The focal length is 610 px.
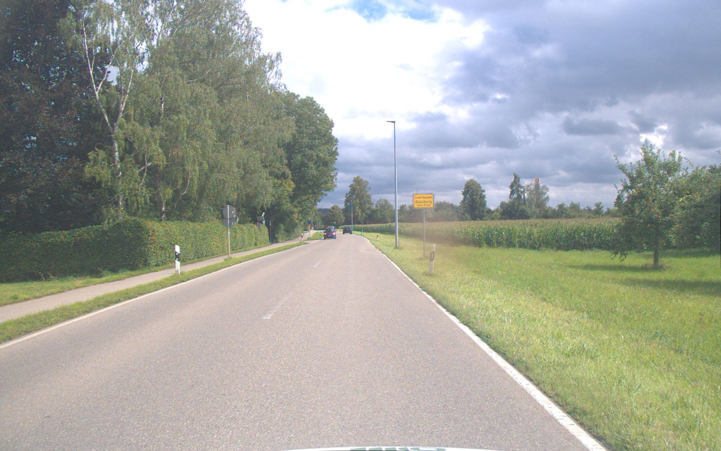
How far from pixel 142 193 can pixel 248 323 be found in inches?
1066

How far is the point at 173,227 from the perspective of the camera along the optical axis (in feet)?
115

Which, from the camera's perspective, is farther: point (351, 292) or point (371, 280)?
point (371, 280)

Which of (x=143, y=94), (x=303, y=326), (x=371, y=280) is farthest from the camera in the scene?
(x=143, y=94)

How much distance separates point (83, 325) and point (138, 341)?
2172mm

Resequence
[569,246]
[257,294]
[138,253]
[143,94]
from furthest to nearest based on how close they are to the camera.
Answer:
[569,246]
[143,94]
[138,253]
[257,294]

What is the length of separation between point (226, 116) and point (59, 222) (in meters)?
14.7

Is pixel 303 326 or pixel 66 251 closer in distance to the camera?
pixel 303 326

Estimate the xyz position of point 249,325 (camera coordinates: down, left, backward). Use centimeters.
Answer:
(147, 174, -900)

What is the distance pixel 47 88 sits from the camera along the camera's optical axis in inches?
1393

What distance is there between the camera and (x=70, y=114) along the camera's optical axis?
34622 mm

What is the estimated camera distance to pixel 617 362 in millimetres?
6907

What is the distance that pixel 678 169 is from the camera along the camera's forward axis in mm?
27774

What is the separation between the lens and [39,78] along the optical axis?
3681cm

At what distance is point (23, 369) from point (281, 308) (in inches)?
192

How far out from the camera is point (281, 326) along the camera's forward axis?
9099mm

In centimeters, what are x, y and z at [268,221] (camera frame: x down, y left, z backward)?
(-3, 1286, -7942)

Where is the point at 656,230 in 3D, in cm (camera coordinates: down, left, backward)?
(35, -1243, -2595)

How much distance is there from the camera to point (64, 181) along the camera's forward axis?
3202 centimetres

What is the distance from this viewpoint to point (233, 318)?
9.89m

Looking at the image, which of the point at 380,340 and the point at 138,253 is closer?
the point at 380,340

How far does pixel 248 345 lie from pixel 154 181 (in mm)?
37724

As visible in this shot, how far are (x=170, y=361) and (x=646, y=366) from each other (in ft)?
17.8
